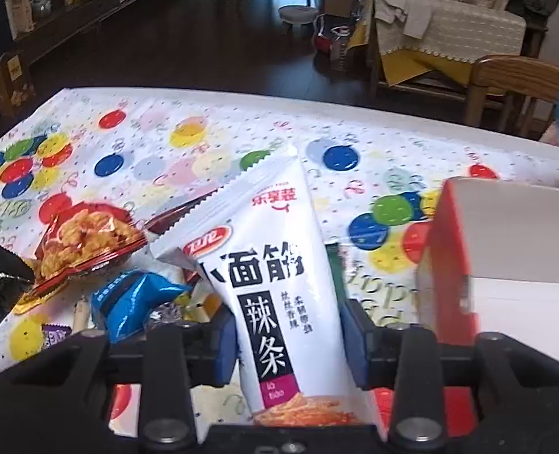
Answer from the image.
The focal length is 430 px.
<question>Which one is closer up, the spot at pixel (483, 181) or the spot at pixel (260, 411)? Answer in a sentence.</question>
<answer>Of the spot at pixel (483, 181) and the spot at pixel (260, 411), nearest the camera position is the spot at pixel (260, 411).</answer>
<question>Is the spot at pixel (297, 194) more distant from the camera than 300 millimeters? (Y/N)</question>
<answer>N</answer>
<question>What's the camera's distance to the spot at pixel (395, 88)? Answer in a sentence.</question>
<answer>The range from the camera to the spot at pixel (395, 88) is 1968 millimeters.</answer>
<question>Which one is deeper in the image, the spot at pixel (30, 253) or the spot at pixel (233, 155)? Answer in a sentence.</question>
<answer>In this photo, of the spot at pixel (233, 155) and the spot at pixel (30, 253), the more distant one is the spot at pixel (233, 155).</answer>
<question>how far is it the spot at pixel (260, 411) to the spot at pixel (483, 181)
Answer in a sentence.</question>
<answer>A straight line from the spot at pixel (260, 411) to the spot at pixel (483, 181) would be 259 millimeters long.</answer>
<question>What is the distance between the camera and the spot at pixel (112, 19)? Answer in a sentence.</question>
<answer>Measured from the camera, the spot at pixel (112, 19) is 3091 millimeters away.</answer>
